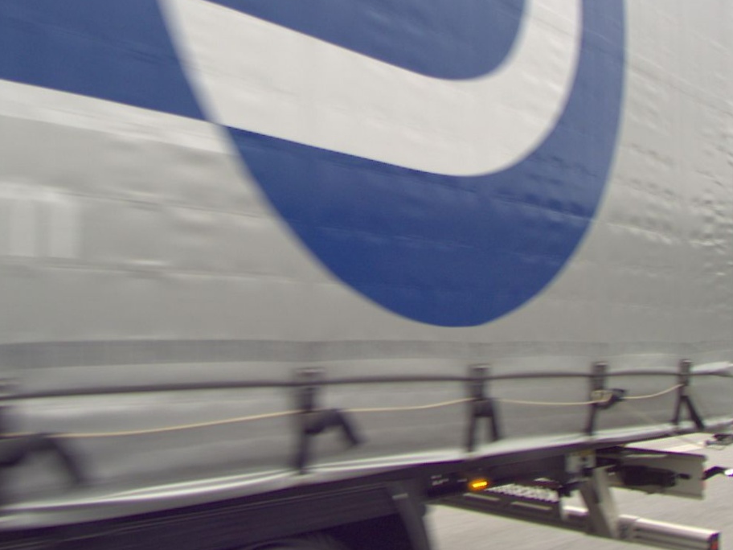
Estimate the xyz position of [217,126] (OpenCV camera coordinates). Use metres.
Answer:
(-0.33, -0.31, 1.75)

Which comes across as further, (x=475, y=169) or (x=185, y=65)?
(x=475, y=169)

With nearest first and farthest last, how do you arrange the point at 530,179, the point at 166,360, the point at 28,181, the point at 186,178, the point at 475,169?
1. the point at 28,181
2. the point at 166,360
3. the point at 186,178
4. the point at 475,169
5. the point at 530,179

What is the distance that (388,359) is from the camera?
7.36 ft

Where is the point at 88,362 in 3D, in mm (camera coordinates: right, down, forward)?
(-561, 167, 1548)

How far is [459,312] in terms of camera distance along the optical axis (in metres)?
2.41

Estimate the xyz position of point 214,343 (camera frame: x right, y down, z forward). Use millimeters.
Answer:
(-387, 168, 1993)

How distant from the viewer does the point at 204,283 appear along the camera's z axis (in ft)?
5.93

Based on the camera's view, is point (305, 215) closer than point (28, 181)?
No

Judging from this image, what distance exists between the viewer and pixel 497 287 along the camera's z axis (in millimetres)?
2527

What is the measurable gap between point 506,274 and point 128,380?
1420 millimetres

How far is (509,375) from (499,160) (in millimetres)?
674

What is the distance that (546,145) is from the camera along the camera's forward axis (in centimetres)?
286

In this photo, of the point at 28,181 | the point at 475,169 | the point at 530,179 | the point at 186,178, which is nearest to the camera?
the point at 28,181

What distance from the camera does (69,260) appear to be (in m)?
1.61

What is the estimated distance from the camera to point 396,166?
2.07 meters

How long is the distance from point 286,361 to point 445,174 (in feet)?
2.76

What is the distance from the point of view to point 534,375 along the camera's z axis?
9.01 ft

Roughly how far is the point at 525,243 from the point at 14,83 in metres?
1.79

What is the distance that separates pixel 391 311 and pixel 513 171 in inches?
36.1

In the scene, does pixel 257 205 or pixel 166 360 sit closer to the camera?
pixel 166 360

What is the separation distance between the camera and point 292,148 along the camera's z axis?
1898 millimetres

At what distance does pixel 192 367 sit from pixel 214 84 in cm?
59
